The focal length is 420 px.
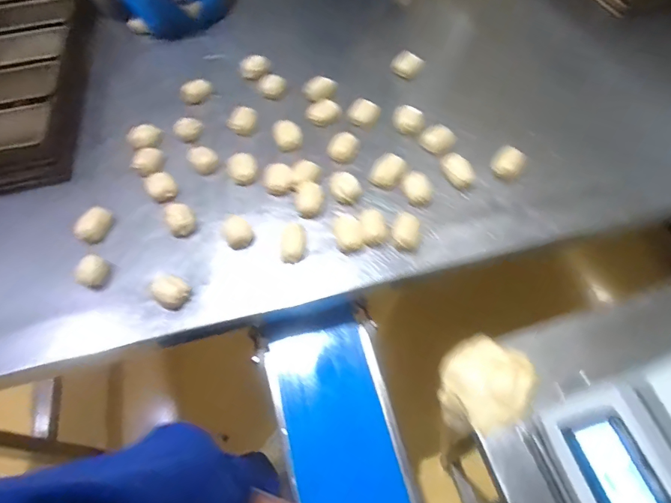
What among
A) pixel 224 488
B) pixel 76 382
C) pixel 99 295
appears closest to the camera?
pixel 224 488

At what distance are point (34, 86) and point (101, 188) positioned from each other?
34.0 cm

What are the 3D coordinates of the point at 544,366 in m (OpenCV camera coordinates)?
(0.255, 0.140, 0.495)

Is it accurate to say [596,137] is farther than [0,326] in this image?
Yes

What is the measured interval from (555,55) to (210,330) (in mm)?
825

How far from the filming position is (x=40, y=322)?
706 millimetres

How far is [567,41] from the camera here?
2.653ft

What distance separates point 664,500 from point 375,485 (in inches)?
14.72

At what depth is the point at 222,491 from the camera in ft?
1.149

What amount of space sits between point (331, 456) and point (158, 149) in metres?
0.629

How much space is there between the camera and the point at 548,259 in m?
0.828

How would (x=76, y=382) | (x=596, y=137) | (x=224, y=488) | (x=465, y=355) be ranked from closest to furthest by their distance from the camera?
(x=224, y=488) < (x=465, y=355) < (x=596, y=137) < (x=76, y=382)

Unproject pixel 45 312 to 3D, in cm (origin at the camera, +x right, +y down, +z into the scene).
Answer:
(-47.3, 10.1, 70.8)

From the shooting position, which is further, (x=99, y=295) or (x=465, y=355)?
(x=99, y=295)

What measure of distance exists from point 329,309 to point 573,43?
27.71 inches

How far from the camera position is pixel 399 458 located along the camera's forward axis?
24.06 inches

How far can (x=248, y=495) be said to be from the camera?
36.5cm

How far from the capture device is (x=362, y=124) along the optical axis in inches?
32.45

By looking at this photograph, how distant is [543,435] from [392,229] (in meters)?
0.357

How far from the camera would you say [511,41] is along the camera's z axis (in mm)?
829

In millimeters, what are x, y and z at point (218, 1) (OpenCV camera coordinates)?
(-281, -604, 1035)

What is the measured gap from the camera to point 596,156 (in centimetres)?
78.9

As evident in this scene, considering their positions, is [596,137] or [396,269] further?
[596,137]
